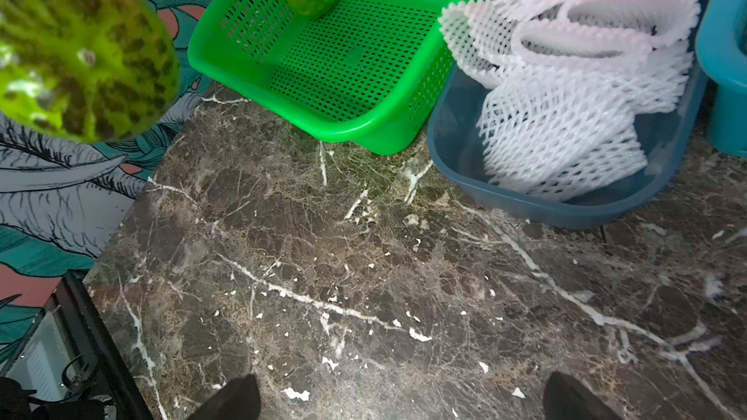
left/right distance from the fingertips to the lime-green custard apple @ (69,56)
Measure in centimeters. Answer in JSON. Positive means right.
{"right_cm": -13.5}
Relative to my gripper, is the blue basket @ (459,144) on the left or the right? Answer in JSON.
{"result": "right"}
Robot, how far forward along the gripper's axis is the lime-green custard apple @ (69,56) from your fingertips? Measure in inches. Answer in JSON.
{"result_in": 3.0}
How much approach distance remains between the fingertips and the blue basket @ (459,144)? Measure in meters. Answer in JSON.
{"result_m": 0.219}
